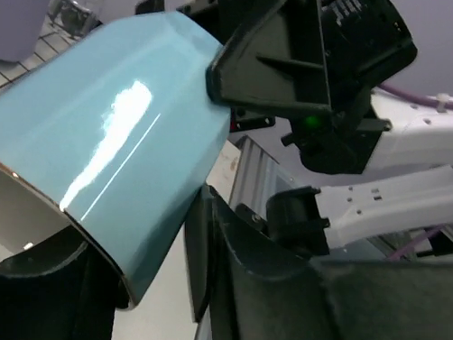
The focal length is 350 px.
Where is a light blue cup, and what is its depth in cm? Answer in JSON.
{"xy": [105, 142], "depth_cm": 10.2}
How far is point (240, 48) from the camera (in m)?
0.14
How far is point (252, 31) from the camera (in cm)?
15.1
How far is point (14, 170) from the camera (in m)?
0.09
